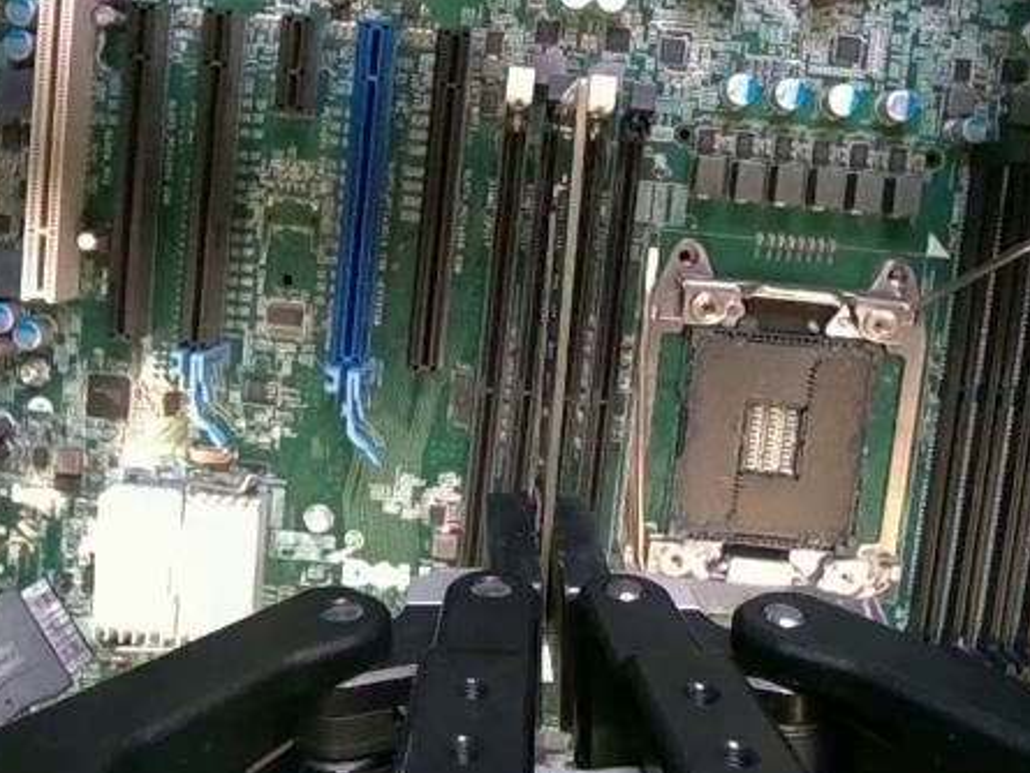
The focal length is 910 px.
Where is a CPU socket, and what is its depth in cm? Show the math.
Position in the image: (776, 427)
Edge pixels: (764, 553), (788, 285)
Size in pixels = sqrt((788 - 764)**2 + (553 - 285)**2) = 269 px
True size ~ 7.3 cm
Depth = focal length * true size / size in pixels = 910 * 7.3 / 269 = 24.7 cm
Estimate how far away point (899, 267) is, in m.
0.242
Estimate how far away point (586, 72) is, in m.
0.241
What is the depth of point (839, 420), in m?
0.244
